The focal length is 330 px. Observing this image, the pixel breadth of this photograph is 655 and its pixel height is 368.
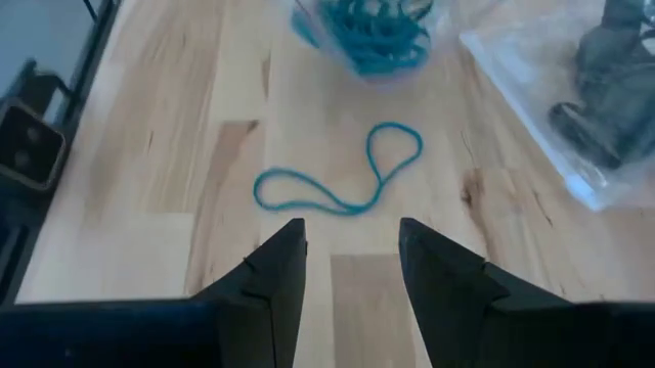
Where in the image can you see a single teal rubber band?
[353, 210]

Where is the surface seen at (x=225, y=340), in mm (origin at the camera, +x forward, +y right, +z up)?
(38, -12, -18)

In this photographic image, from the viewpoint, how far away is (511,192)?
22.3 cm

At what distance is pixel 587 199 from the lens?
20.6 centimetres

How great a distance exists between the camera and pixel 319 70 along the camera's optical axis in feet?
0.882

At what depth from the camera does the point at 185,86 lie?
26.2 centimetres

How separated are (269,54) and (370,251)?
7.14 inches

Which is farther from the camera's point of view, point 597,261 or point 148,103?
point 148,103

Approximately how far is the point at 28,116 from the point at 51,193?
0.051 meters

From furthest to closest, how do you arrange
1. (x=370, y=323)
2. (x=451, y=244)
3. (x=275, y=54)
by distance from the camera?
(x=275, y=54)
(x=370, y=323)
(x=451, y=244)

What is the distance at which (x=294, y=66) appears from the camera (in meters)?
0.270

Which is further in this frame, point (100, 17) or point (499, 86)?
point (100, 17)

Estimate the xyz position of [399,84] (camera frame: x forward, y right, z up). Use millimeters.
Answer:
(263, 57, 78)

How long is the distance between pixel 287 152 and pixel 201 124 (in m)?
0.069

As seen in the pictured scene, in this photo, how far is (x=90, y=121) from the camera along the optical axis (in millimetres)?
247

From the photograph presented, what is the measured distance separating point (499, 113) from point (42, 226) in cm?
32.6

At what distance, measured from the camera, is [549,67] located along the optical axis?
26.5 cm

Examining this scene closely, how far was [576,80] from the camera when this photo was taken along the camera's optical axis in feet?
0.844
